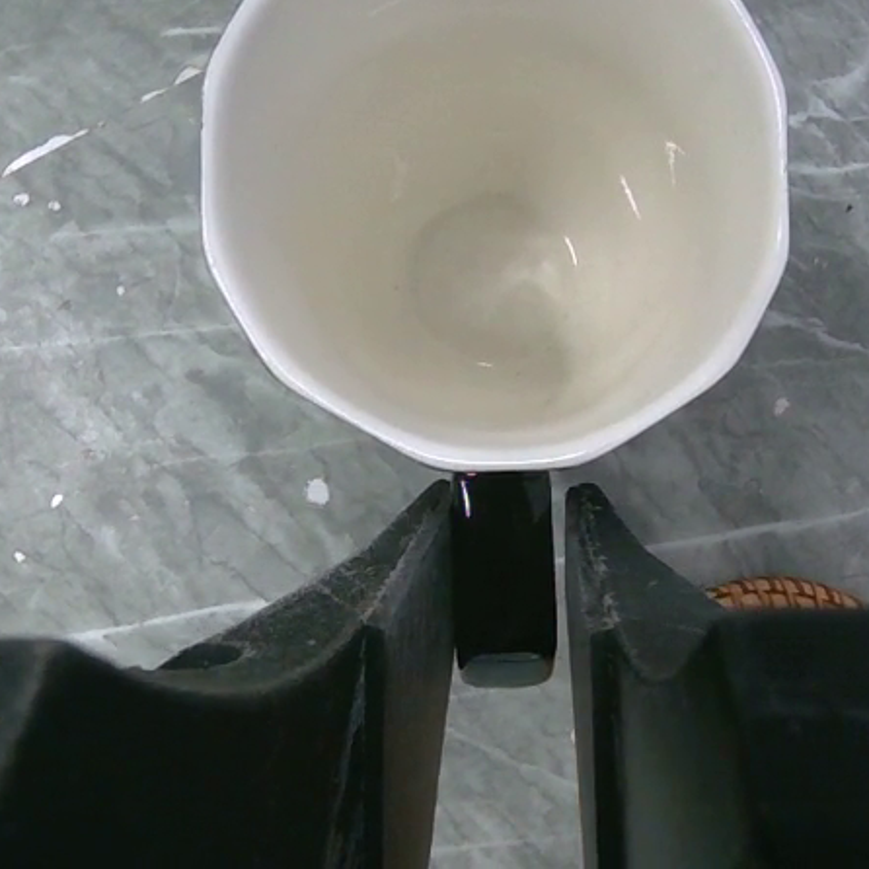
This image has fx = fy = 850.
Is the gripper's aim off the cup @ column 396, row 127 by no more than 2 cm?
Options: No | Yes
No
camera to the cup @ column 396, row 127 distance pls
Options: 13.9 cm | 6.4 cm
13.9 cm
